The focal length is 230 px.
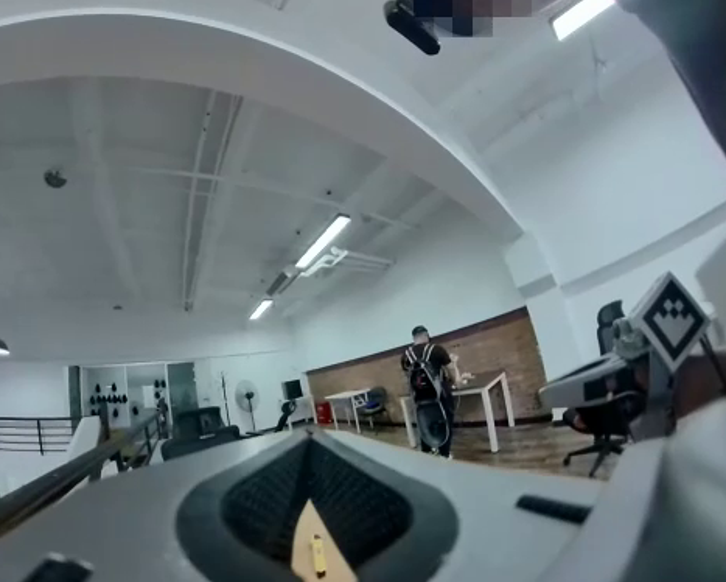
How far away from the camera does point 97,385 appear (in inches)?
113.61

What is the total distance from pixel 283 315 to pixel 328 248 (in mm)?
3436

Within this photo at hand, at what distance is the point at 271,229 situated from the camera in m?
3.247

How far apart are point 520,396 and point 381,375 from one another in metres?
2.239

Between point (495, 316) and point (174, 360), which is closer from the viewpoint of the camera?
point (495, 316)

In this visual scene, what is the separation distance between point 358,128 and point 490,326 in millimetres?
2981

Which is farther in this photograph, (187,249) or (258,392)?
(258,392)

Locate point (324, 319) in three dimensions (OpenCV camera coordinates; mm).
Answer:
(-867, 649, 5213)

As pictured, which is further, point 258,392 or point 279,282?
point 258,392

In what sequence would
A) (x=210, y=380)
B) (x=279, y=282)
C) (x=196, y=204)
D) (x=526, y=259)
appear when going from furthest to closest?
(x=210, y=380) > (x=279, y=282) > (x=526, y=259) > (x=196, y=204)

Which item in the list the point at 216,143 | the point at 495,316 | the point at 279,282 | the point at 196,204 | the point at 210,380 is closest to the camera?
the point at 216,143

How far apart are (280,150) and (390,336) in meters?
3.216

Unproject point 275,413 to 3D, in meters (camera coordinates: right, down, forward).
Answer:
(-2.007, 2.940, 4.878)

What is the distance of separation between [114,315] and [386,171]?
5.736m

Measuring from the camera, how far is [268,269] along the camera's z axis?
13.680 ft

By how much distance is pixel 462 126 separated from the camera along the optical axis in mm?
2324

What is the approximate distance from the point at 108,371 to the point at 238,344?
3.279 metres

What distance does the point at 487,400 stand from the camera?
2.289 metres

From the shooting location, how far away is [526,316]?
2.802 meters

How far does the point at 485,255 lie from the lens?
10.234ft

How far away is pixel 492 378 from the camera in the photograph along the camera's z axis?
2616 mm

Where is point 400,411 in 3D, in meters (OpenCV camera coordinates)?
(0.699, 2.038, 3.758)

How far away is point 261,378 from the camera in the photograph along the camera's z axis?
16.438ft
